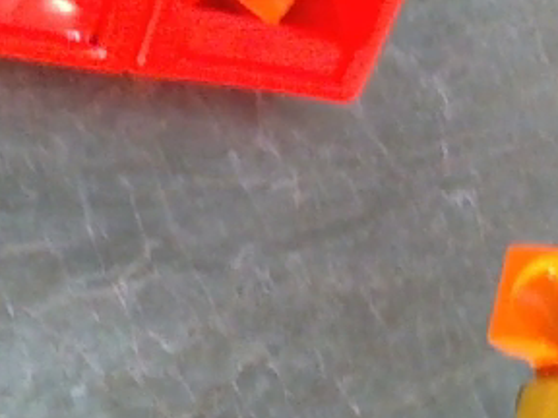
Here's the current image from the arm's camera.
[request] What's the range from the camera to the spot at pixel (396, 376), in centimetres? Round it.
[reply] 36 centimetres
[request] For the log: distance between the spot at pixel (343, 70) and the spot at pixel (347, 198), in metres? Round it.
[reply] 0.07 metres
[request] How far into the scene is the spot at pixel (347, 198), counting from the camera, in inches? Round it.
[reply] 15 inches
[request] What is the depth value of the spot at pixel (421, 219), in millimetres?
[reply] 408 millimetres
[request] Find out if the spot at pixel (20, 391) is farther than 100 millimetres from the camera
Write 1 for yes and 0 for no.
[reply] 1
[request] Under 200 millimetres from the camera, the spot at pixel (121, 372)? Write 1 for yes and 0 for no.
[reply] 0
